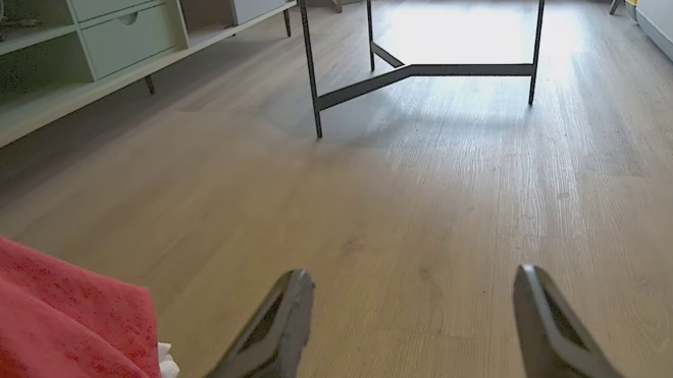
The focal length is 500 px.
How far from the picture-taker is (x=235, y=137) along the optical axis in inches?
59.24

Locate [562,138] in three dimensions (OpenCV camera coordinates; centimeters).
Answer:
(60.5, -13.9, 128.4)

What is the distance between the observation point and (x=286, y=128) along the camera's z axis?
1.522 m

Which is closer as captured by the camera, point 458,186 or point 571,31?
point 458,186

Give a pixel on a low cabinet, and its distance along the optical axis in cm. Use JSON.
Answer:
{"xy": [11, 38], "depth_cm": 127.2}

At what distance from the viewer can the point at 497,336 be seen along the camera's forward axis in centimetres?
72.7

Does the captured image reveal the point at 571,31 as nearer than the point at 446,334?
No

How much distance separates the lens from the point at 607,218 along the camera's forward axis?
0.946m

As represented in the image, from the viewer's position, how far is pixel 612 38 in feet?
6.866

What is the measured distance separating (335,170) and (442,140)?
31.3cm

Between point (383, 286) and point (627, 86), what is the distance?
1.238 metres

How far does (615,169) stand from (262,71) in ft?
4.619

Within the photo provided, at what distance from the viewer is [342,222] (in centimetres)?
105.1

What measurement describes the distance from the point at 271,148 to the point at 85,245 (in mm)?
512

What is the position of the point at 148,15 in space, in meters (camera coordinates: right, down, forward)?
(-0.561, -0.525, 1.616)

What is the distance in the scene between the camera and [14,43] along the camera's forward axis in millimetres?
1245

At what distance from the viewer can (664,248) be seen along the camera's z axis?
0.844 metres

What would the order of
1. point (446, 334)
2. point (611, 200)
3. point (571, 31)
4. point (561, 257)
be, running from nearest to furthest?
1. point (446, 334)
2. point (561, 257)
3. point (611, 200)
4. point (571, 31)
